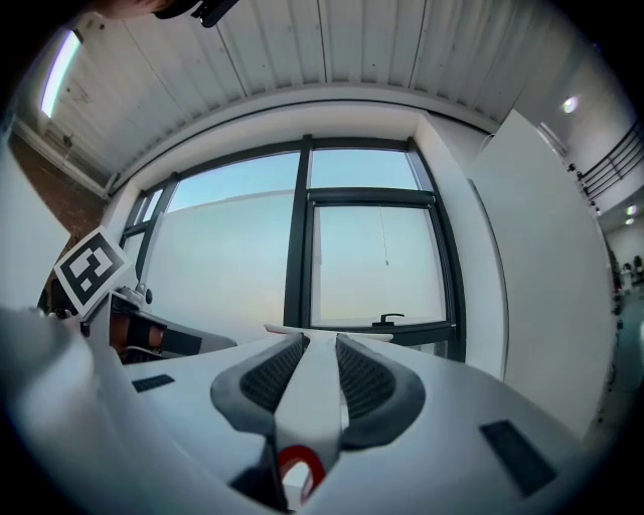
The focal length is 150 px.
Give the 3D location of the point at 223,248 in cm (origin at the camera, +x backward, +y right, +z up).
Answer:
(-96.2, -67.4, 8.8)

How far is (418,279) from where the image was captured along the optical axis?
0.81 metres

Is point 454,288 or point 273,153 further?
point 273,153

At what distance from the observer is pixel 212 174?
50.29 inches

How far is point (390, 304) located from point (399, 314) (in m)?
0.08

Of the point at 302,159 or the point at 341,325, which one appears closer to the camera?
the point at 341,325

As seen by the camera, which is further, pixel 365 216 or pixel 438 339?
pixel 365 216

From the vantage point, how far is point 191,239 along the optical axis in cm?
103.0

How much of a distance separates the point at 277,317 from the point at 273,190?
0.90 metres

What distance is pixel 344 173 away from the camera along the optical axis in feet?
3.57

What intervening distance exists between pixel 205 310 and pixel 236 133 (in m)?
1.49

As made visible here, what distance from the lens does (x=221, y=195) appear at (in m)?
1.15

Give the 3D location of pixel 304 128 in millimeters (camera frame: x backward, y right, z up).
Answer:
(-1040, -133, 1128)

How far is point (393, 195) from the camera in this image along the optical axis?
2.806 feet

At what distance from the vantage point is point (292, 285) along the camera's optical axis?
2.485 ft

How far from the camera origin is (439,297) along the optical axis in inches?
30.22

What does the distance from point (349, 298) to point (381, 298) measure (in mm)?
183
